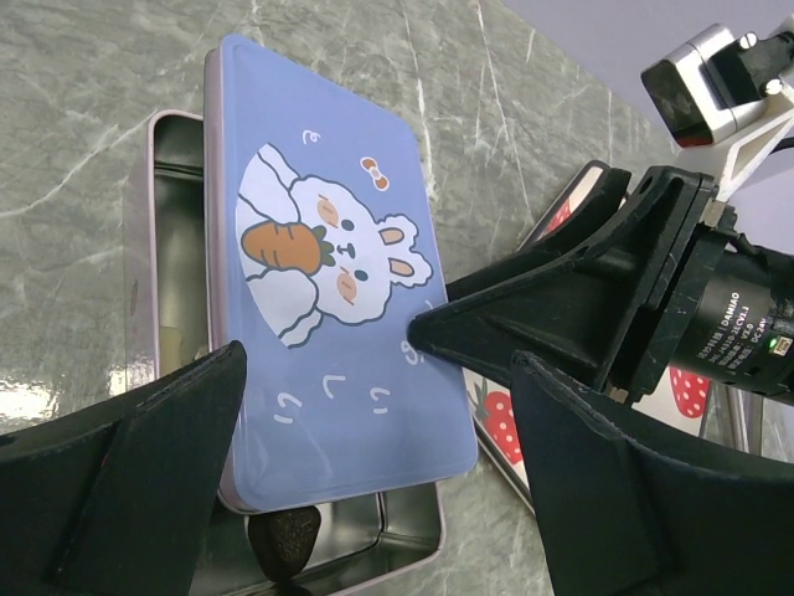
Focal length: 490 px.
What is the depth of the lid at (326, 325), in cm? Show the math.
Real size ≈ 19.0 cm
Endpoints: (280, 56), (356, 494)
Size in pixels = √((356 - 280)² + (494 - 56)²) = 445 px
Depth = focal length · real size / size in pixels = 490 · 19.0 / 445 = 20.9 cm
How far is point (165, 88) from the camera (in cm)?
24.3
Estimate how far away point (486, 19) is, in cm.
46.3
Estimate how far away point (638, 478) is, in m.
0.071
